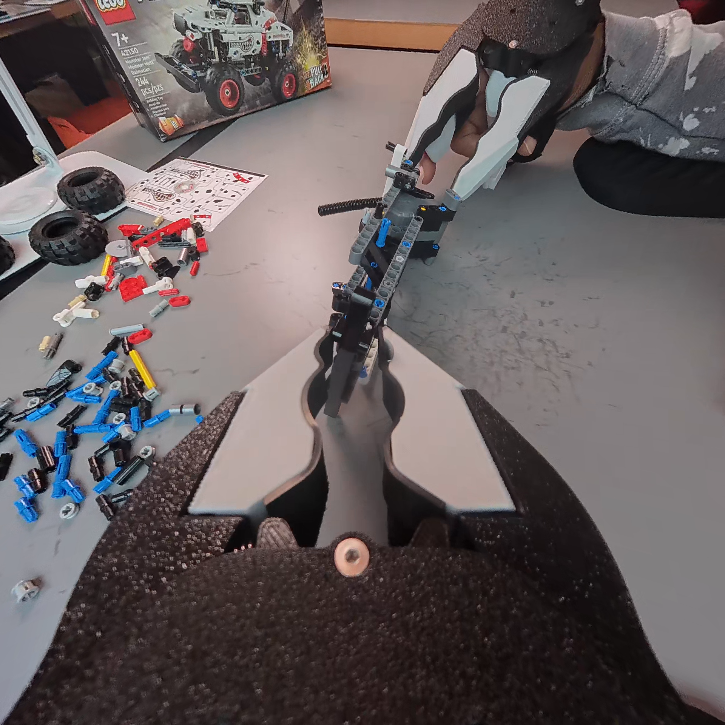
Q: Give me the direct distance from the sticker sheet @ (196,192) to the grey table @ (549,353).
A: The distance is about 381mm.
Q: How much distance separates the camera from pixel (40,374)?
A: Approximately 219mm.
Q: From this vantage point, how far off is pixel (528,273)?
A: I'd estimate 247mm.
